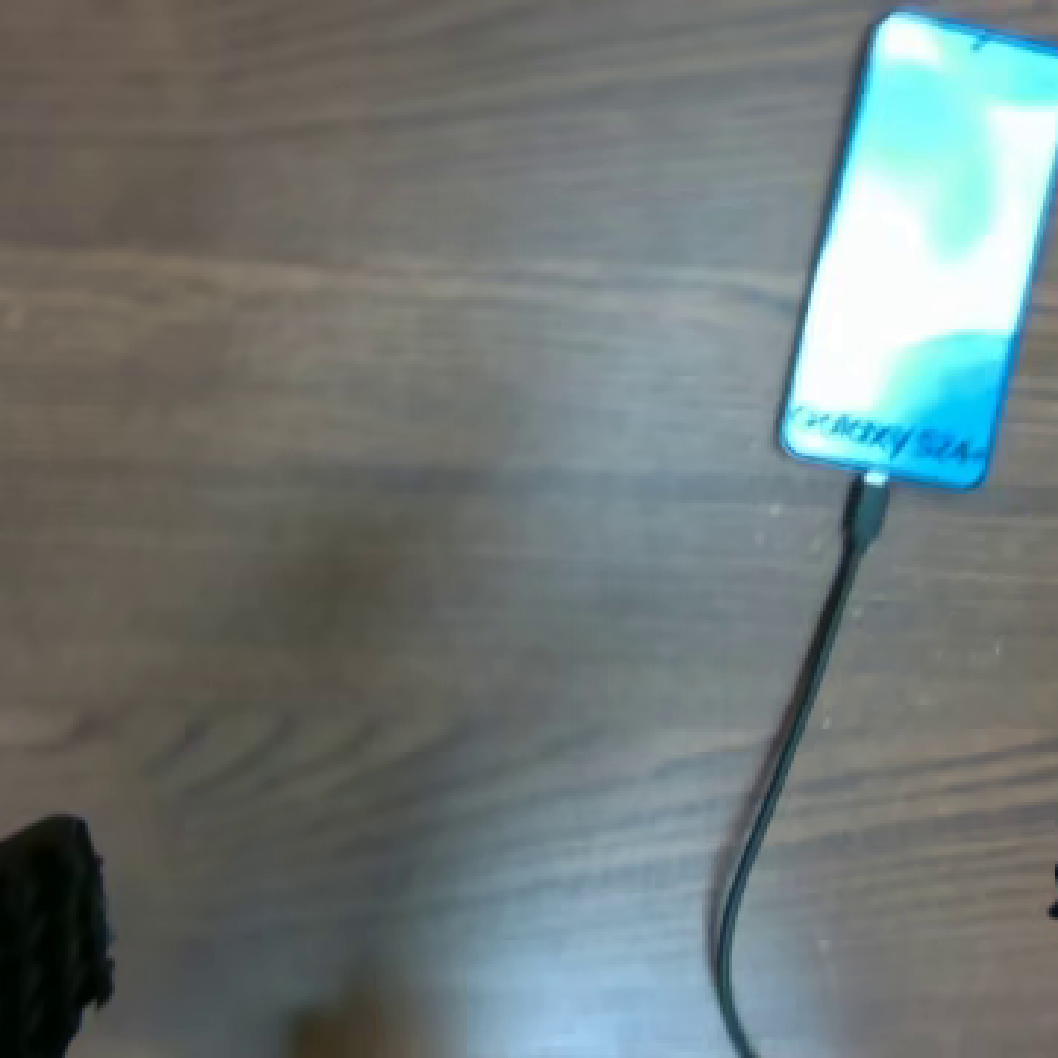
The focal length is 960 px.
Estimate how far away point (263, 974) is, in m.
0.346
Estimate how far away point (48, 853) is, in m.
0.084
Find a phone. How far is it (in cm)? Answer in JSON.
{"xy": [968, 89], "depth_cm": 32.9}
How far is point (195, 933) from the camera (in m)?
0.344
